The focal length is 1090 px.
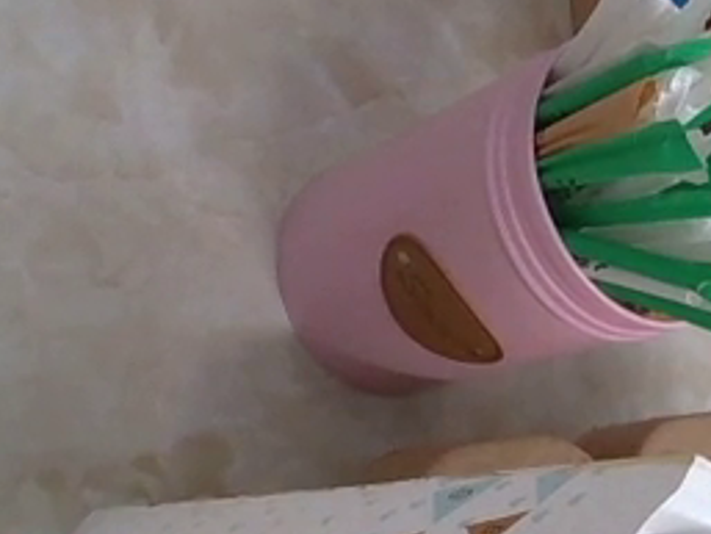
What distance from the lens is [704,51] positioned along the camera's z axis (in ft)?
0.879

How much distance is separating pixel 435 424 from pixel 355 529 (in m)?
0.268

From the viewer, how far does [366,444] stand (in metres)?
0.461

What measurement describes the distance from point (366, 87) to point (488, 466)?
20.0 centimetres

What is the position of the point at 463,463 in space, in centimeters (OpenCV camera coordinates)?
(3.8, 6.8, 38.2)

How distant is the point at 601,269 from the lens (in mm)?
326

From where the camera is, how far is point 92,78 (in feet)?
1.408

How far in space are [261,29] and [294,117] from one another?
0.043 metres

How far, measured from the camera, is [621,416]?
54.7cm

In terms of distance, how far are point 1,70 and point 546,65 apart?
20.5 centimetres

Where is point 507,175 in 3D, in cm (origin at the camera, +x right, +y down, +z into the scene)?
(4.8, -2.9, 34.0)

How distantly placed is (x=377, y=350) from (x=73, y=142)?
14.2 cm

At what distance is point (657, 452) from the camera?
17.06 inches

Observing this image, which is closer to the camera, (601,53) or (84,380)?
(601,53)

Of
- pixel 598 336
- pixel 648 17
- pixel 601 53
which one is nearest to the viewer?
pixel 648 17

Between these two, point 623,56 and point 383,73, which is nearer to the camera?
point 623,56

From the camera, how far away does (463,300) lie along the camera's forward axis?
1.221 feet

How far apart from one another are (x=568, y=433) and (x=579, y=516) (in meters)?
0.358

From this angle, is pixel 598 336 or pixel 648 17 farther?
pixel 598 336

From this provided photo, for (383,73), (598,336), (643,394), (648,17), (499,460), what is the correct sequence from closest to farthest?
(648,17) < (598,336) < (499,460) < (383,73) < (643,394)

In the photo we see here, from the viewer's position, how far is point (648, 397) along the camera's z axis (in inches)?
22.13

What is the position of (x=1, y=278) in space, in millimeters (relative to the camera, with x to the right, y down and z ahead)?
(-127, 4, 391)

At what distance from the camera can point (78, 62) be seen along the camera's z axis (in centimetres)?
42.8
